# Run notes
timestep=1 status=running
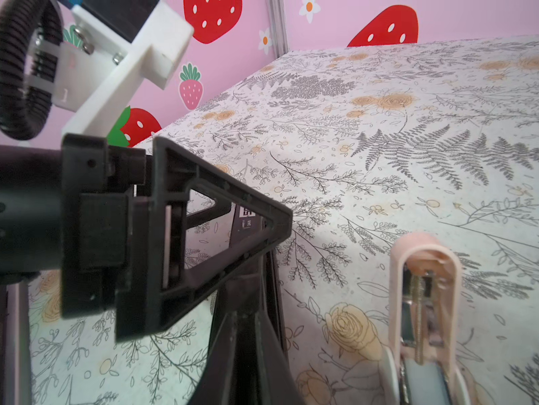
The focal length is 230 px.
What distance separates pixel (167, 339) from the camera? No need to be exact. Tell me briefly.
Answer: Somewhere near 6 inches.
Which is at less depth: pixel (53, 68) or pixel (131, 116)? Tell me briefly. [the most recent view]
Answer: Looks like pixel (53, 68).
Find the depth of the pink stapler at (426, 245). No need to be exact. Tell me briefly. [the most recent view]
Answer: Somewhere near 4 inches.
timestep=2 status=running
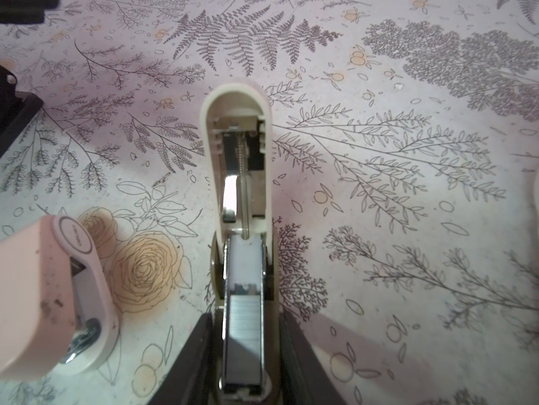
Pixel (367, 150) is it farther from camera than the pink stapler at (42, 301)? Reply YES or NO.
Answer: YES.
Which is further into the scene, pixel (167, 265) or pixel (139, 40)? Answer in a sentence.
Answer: Pixel (139, 40) is the more distant one.
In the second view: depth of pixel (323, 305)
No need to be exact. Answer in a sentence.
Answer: Its depth is about 4 inches.
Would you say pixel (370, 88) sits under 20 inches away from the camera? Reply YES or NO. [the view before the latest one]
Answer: YES.
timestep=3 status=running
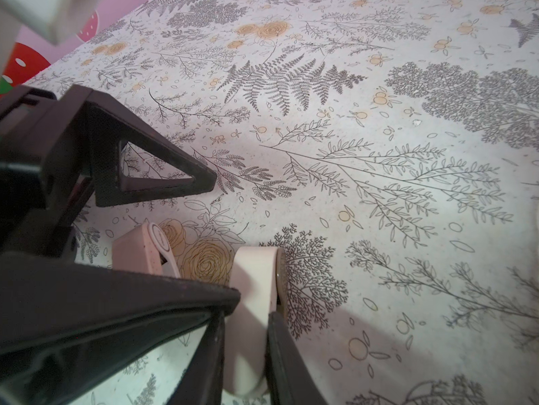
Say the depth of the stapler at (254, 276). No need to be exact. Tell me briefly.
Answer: Depth: 4 inches.
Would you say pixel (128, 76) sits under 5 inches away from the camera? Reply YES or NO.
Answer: NO.
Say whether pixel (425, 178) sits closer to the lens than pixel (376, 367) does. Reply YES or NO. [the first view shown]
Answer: NO.
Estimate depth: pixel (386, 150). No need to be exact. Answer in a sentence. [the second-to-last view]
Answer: I'd say 6 inches.
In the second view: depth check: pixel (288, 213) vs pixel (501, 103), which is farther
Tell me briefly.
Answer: Pixel (501, 103), by depth.
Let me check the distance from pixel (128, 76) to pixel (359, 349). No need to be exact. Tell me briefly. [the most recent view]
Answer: Around 16 inches, point to point.
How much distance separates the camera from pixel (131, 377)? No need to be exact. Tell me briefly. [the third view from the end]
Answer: 6 inches, roughly.
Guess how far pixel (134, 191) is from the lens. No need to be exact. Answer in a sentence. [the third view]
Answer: It's 5 inches away.
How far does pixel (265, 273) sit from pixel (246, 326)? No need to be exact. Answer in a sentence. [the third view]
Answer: That's roughly 1 inch.
